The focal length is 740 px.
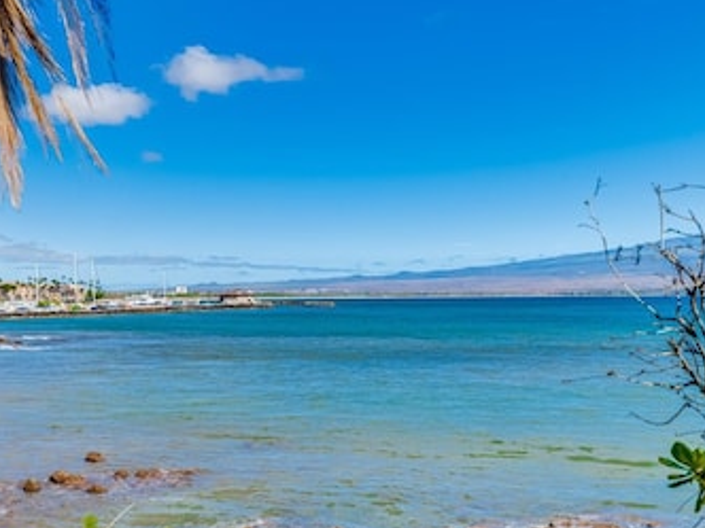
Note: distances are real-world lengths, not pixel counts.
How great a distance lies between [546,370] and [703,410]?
35301mm

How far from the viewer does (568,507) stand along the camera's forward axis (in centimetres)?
1322

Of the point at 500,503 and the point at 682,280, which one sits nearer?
the point at 682,280

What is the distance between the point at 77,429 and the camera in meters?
19.6

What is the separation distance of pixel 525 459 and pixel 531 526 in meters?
5.10

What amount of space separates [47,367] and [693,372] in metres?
38.3

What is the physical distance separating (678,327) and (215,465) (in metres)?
14.6

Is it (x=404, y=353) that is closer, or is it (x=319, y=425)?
(x=319, y=425)

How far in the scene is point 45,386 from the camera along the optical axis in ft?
94.3

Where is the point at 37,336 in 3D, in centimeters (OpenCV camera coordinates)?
(-3015, 694, 6856)

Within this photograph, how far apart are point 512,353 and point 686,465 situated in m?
46.9

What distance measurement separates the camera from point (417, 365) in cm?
4010

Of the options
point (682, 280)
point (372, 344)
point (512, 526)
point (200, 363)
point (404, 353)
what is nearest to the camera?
point (682, 280)

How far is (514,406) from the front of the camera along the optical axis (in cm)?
2497

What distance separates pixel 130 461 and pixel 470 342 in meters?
45.2

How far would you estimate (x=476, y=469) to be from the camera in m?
16.0

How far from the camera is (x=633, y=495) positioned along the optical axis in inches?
556

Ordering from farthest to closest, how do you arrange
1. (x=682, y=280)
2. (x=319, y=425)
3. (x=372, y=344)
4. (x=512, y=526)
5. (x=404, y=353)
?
(x=372, y=344), (x=404, y=353), (x=319, y=425), (x=512, y=526), (x=682, y=280)

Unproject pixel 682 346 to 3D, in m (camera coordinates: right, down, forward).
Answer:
(1.16, 0.30, 2.69)

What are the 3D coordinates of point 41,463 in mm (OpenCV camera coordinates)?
(-6763, 4342, 15479)

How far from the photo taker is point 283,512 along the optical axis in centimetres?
1251

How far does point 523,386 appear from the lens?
30.2 meters
